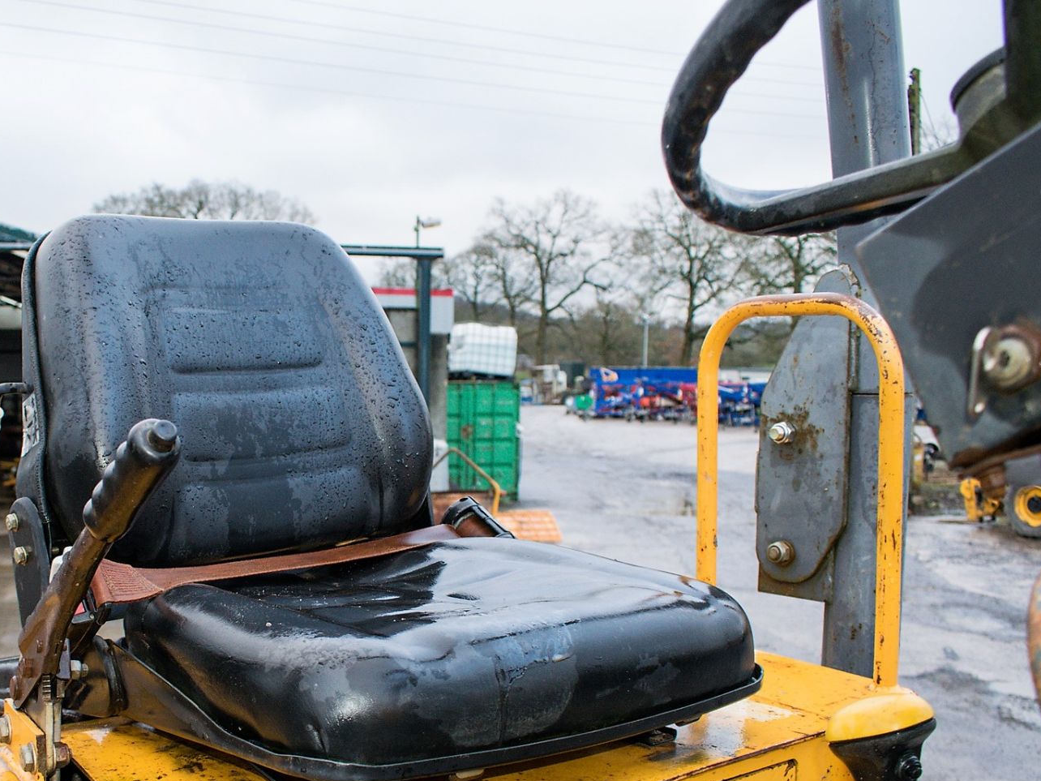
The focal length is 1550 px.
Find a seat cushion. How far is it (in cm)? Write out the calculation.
Pixel: (448, 655)
Opposite edges: (135, 655), (752, 645)
Apparent size = sqrt((752 - 135)^2 + (655 - 645)^2) = 617 px
Actual size ≈ 48.9 cm
Depth = focal length * actual size / apparent size = 1550 * 48.9 / 617 = 122.8 cm
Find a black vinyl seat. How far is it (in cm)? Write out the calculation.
Pixel: (318, 484)
Opposite edges: (25, 278), (610, 739)
Apparent size = sqrt((610 - 25)^2 + (739 - 278)^2) = 745 px
Actual size ≈ 71.6 cm
Depth = focal length * actual size / apparent size = 1550 * 71.6 / 745 = 149.0 cm
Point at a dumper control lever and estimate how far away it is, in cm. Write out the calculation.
Pixel: (95, 544)
Opposite edges: (14, 703), (164, 420)
Apparent size = sqrt((164 - 14)^2 + (703 - 420)^2) = 320 px
Actual size ≈ 23.6 cm
Depth = focal length * actual size / apparent size = 1550 * 23.6 / 320 = 114.3 cm
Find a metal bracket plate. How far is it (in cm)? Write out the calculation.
Pixel: (807, 454)
Opposite edges: (788, 594), (825, 274)
Apparent size = sqrt((825 - 788)^2 + (594 - 274)^2) = 322 px
Actual size ≈ 40.4 cm
Depth = focal length * actual size / apparent size = 1550 * 40.4 / 322 = 194.5 cm
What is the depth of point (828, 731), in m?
1.415
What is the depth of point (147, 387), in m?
1.519
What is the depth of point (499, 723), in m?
1.170
